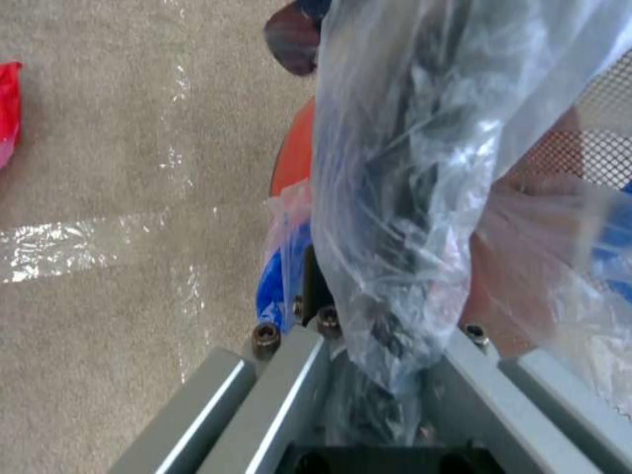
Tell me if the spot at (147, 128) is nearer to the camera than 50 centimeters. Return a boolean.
True
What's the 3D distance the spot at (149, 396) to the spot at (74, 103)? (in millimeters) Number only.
265
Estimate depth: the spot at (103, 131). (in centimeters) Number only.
36.2
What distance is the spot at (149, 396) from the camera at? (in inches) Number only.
15.2
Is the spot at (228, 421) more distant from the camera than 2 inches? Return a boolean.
True
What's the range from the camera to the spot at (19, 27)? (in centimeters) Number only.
33.2
